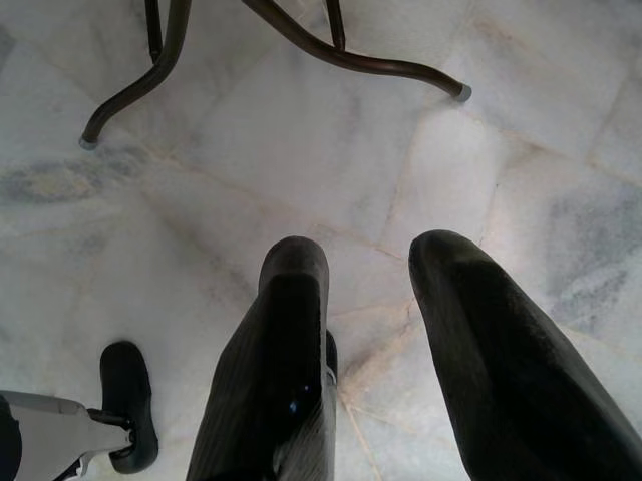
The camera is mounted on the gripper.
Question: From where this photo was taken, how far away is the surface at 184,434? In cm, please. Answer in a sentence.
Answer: The surface at 184,434 lies at roughly 62.2 centimeters from the camera.

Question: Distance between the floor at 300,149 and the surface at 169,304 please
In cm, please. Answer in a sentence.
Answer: The surface at 169,304 lies at a distance from the floor at 300,149 of about 32.5 centimeters.

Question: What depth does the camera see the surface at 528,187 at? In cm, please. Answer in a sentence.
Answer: The depth of the surface at 528,187 is 64.4 centimeters.

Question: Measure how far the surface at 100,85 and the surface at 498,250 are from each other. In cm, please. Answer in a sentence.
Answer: The real-world distance between the surface at 100,85 and the surface at 498,250 is approximately 72.1 centimeters.

